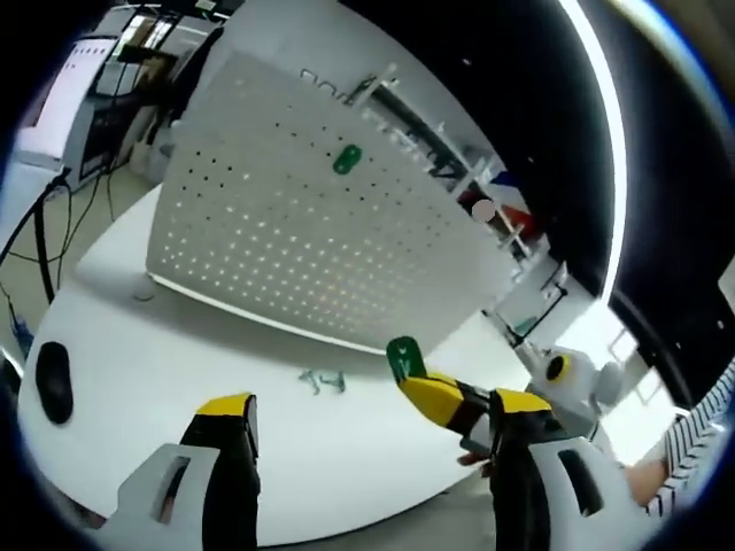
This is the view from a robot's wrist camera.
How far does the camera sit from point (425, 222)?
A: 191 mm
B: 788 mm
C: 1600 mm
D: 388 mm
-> D
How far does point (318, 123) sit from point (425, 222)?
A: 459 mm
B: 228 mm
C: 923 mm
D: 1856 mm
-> B
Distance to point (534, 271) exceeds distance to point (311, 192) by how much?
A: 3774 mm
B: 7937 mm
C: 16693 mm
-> A
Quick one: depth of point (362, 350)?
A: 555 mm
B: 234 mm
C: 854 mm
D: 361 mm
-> A
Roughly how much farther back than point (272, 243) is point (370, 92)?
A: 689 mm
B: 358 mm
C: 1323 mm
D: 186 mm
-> C
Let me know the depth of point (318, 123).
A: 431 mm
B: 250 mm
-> B
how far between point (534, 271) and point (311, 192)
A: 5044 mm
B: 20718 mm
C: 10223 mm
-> A
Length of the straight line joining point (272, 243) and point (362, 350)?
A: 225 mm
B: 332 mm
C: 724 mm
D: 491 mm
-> B
